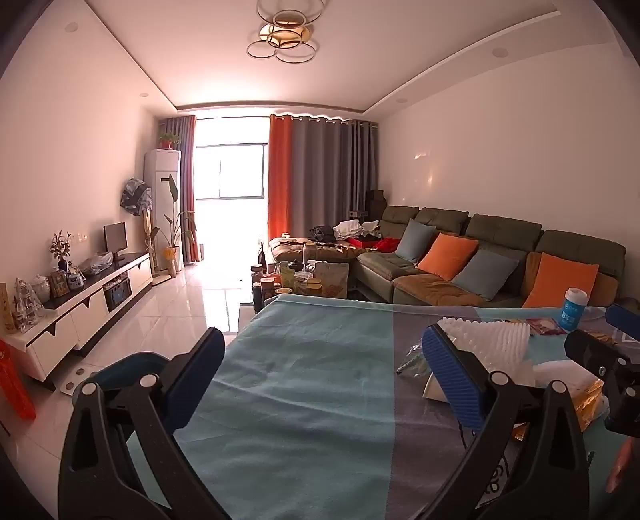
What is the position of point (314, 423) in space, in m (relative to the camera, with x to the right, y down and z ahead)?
(-0.007, 0.146, 0.180)

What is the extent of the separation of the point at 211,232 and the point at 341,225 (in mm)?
1855

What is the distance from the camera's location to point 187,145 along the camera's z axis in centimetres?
267.7

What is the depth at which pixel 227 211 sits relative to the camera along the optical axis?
129.26 inches

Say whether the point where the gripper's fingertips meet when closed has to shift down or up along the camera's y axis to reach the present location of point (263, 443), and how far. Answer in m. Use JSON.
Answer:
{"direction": "down", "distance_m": 0.117}

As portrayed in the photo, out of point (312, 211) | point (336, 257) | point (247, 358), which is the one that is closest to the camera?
point (247, 358)

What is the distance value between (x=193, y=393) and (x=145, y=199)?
293.5cm

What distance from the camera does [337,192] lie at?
3.382 meters

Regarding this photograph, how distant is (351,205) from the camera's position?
11.348 ft

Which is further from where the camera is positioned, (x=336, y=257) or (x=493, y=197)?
(x=336, y=257)

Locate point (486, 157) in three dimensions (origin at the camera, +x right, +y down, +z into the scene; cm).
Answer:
(136.8, -82.7, 158.9)

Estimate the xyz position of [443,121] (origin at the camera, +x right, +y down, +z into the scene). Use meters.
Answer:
(1.251, -1.402, 2.025)

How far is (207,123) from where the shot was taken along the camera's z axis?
2854 millimetres

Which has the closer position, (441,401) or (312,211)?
(441,401)

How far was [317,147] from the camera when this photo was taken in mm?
3164

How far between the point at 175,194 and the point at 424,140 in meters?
2.983

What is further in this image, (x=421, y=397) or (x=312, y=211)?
(x=312, y=211)

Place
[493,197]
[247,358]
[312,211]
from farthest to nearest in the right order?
1. [312,211]
2. [493,197]
3. [247,358]

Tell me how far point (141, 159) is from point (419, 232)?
324.4cm

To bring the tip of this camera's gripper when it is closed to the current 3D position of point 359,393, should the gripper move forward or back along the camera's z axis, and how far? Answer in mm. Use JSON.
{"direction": "forward", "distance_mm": 90}

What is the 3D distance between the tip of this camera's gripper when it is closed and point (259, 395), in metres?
0.144

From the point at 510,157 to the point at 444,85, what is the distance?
117.9 centimetres

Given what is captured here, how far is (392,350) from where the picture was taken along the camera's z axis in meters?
0.297

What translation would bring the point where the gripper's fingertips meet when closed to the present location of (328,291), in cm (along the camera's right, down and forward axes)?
(2.9, 11.3, 94.3)

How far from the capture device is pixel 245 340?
316 mm

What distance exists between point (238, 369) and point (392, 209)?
109.12 inches

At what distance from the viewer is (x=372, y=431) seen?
6.72 inches
